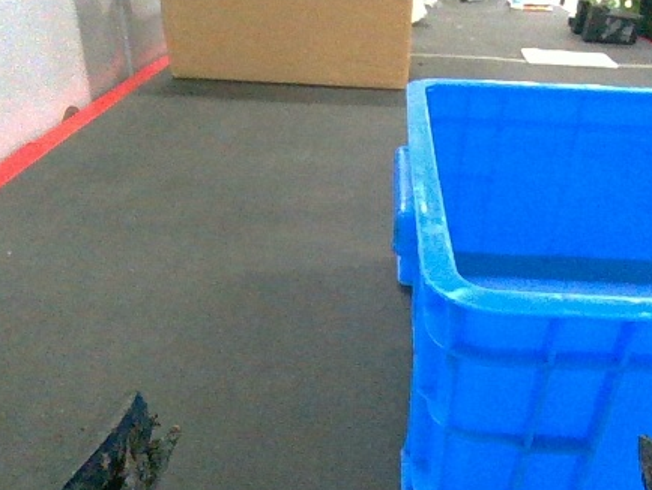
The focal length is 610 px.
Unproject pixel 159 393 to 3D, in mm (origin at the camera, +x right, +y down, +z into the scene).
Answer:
(-114, 102, 419)

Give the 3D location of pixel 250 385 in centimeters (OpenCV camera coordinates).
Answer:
(-5.3, 9.9, 42.5)

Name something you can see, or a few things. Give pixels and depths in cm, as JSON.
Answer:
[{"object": "dark mat", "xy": [167, 256], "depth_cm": 59.4}]

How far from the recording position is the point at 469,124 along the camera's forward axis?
50.3 centimetres

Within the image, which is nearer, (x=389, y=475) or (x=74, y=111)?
(x=389, y=475)

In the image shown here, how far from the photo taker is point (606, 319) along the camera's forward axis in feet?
0.710

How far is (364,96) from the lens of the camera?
109.5 cm

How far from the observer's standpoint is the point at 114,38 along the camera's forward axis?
1163 millimetres

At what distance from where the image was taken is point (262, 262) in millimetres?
579

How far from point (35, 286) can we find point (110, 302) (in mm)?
80

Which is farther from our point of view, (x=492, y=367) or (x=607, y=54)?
(x=607, y=54)

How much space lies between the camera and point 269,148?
86.3cm

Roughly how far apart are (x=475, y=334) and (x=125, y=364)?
303mm

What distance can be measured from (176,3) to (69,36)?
207 mm

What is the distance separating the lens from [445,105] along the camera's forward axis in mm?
498

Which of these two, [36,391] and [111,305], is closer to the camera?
[36,391]

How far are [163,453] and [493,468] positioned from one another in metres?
0.209

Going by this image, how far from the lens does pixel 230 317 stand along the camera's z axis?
49.8 cm
